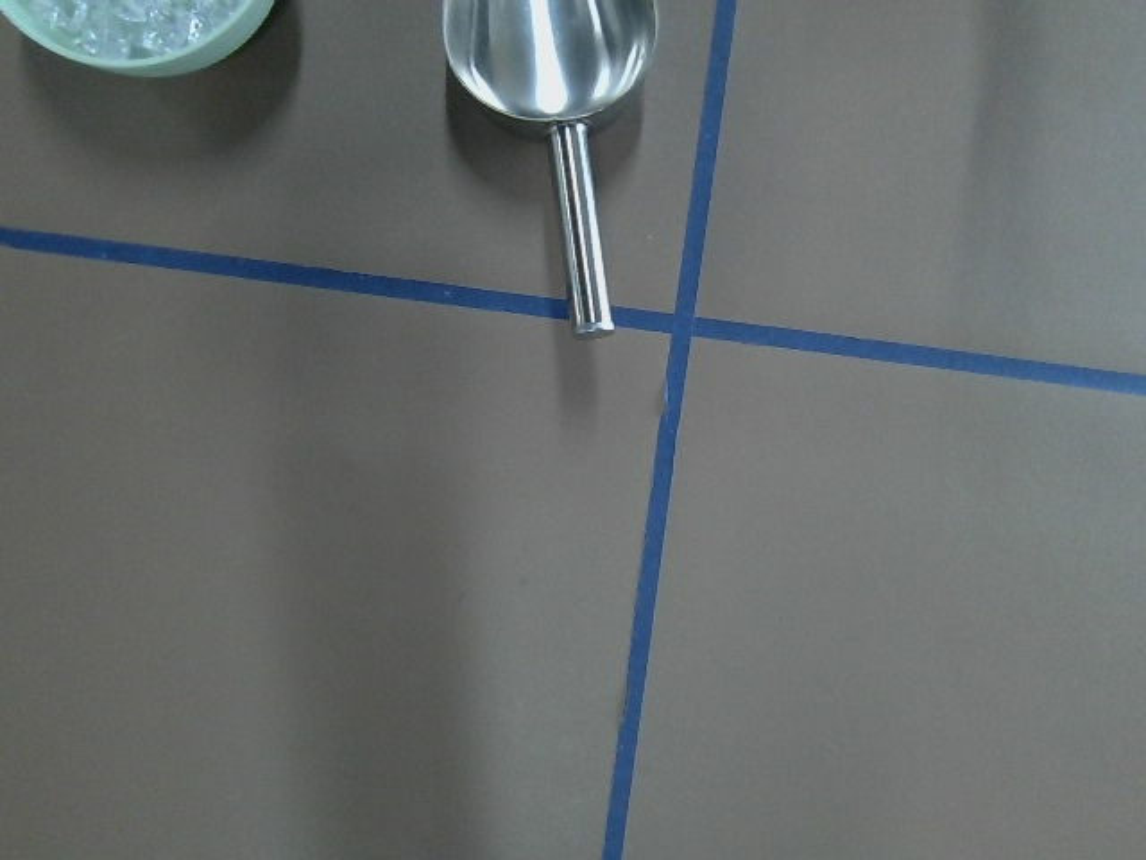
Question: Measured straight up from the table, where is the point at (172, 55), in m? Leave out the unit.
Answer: 0.056

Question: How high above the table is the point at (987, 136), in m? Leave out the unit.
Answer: 0.000

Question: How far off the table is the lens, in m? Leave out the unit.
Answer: 0.413

